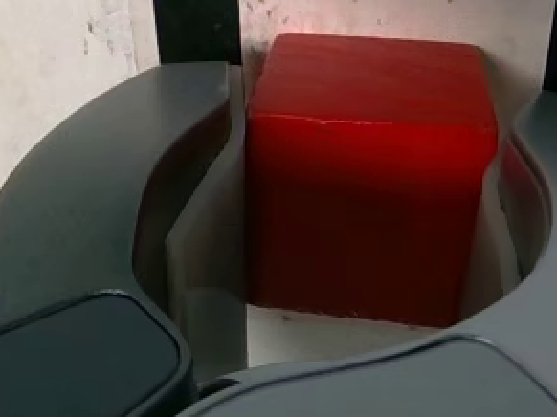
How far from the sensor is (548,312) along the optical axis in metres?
0.071

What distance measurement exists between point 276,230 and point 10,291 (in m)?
0.053

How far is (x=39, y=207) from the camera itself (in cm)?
8.7

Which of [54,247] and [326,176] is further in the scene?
[326,176]

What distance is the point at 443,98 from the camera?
12.0 cm

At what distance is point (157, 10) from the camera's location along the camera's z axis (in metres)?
0.150

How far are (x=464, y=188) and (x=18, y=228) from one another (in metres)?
0.065

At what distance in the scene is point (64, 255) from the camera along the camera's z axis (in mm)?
80

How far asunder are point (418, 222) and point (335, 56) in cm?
3.6

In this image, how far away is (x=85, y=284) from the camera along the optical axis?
7.6cm

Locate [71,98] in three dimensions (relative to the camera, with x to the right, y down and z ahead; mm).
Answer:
(-47, -25, 164)

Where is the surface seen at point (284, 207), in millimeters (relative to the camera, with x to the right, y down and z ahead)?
(1, 0, 119)

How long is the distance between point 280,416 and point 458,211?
62 mm

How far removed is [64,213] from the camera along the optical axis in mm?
86

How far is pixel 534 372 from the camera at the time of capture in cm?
6.5

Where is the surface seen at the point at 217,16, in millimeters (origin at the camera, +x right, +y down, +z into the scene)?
(-13, -39, 149)

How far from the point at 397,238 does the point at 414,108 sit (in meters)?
0.020

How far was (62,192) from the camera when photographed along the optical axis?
89 millimetres

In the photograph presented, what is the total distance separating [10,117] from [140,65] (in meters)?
0.036
